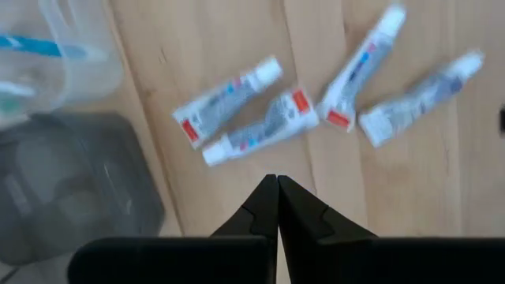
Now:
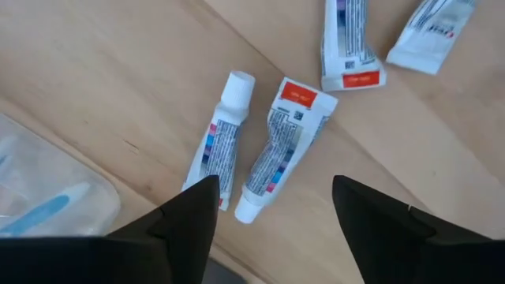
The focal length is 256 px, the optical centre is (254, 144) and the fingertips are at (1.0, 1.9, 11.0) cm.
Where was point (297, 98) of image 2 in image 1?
[298, 103]
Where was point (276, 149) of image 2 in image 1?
[265, 126]
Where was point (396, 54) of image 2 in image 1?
[365, 119]
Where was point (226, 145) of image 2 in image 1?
[237, 101]
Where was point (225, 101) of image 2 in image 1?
[259, 72]
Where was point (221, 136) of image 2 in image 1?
[239, 92]
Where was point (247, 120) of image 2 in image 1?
[261, 94]
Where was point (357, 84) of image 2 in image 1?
[334, 121]
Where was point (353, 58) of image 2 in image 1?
[343, 103]
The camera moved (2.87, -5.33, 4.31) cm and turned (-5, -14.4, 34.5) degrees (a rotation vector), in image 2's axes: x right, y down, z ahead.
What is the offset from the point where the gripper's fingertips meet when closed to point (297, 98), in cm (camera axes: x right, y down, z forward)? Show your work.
In image 1: (298, 103)
Lens distortion: small
Without the rotation = (298, 103) rotated by (5, 14.4, -34.5) degrees = (325, 38)
Parallax in y = 38 - 98 = -60 px
Pixels from centre = 38 - 144 = -106 px
Depth = (focal length × move down - pixels from centre × move ahead) / parallax = (256 × (-5.33) - (-106) × 4.31) / (-60) = (-1364.48 - (-456.86)) / (-60) = -907.62 / (-60) = 15.1 cm
Right of the camera = (x - centre x) × depth / focal length = (297 - 254) × 15.1 / 256 = 2.5 cm
Down from the camera = (y - centre y) × depth / focal length = (98 - 144) × 15.1 / 256 = -2.7 cm
From the fingertips = (right, down, depth) - fingertips = (2.5, -2.7, 15.1) - (1.0, 1.9, 11.0) = (1.5, -4.6, 4.1) cm
If I closed now, would that point be between the fingertips? no
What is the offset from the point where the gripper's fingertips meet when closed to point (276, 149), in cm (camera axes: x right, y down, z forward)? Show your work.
In image 1: (265, 126)
Lens distortion: small
Without the rotation = (265, 126) rotated by (5, 14.4, -34.5) degrees = (308, 81)
Parallax in y = 81 - 149 = -68 px
Pixels from centre = 81 - 144 = -63 px
Depth = (focal length × move down - pixels from centre × move ahead) / parallax = (256 × (-5.33) - (-63) × 4.31) / (-68) = (-1364.48 - (-271.53)) / (-68) = -1092.95 / (-68) = 16.1 cm
Right of the camera = (x - centre x) × depth / focal length = (276 - 254) × 16.1 / 256 = 1.4 cm
Down from the camera = (y - centre y) × depth / focal length = (149 - 144) × 16.1 / 256 = 0.3 cm
From the fingertips = (right, down, depth) - fingertips = (1.4, 0.3, 16.1) - (1.0, 1.9, 11.0) = (0.4, -1.6, 5.1) cm
If I closed now, would that point be between the fingertips? no
